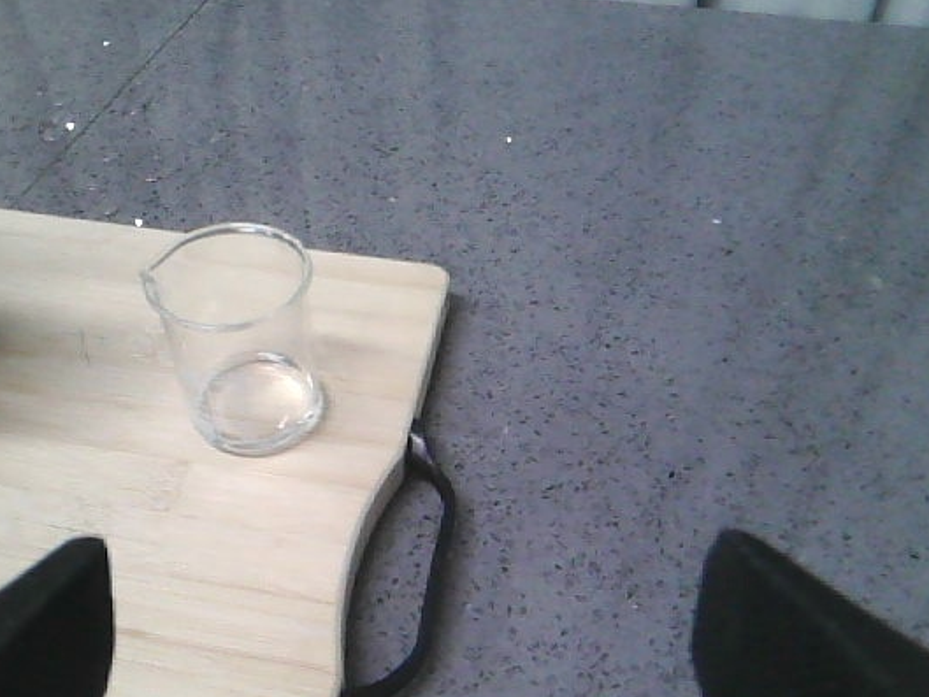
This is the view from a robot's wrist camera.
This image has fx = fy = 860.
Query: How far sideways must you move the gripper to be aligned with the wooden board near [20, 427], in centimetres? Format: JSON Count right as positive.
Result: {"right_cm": -13.1}
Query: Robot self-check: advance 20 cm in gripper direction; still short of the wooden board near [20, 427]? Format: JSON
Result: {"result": false}
